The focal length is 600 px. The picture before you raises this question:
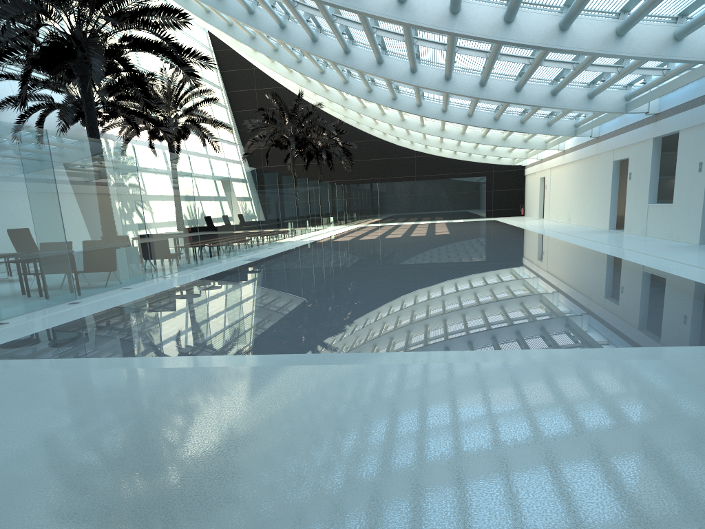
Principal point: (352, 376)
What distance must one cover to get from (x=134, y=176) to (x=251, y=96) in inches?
1276

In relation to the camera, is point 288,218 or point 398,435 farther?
point 288,218

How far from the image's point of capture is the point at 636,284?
28.7ft

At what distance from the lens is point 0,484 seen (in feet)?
9.98

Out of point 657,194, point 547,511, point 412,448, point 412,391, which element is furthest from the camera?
point 657,194

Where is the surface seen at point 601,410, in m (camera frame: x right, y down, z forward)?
(1.50, 0.21, 3.61)

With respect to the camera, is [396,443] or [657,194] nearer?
[396,443]

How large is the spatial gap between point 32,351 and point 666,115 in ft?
52.5

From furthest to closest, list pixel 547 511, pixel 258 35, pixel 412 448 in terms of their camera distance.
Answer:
pixel 258 35 > pixel 412 448 > pixel 547 511

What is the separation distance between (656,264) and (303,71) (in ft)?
54.5

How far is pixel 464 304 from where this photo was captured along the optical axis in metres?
7.80

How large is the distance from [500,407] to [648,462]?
3.38 feet

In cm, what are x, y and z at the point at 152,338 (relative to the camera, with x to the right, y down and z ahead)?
(-224, -42, 672)

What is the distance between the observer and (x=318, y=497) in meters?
2.72

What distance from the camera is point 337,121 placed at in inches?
1457

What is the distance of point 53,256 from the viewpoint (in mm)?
9403

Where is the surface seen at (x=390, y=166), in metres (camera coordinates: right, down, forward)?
(2.54, -14.23, 40.70)

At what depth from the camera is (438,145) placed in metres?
33.8

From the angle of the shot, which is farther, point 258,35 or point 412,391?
point 258,35

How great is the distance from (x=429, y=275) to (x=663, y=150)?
1135 cm

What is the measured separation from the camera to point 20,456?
3.40m

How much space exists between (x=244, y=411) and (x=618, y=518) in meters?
2.38

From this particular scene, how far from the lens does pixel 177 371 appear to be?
5.06 m
